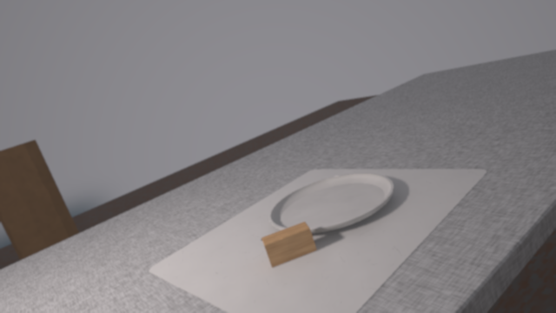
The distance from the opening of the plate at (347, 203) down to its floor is 0.012 metres.
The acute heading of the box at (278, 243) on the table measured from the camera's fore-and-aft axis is 83°.
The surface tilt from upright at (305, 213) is 90°.
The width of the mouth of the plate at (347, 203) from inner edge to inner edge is 0.188 metres.
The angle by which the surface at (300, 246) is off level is 90°.
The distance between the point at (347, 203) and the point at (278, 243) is 0.159 metres.
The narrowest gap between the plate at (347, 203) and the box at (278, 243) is 0.008 metres.
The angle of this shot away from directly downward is 77°.
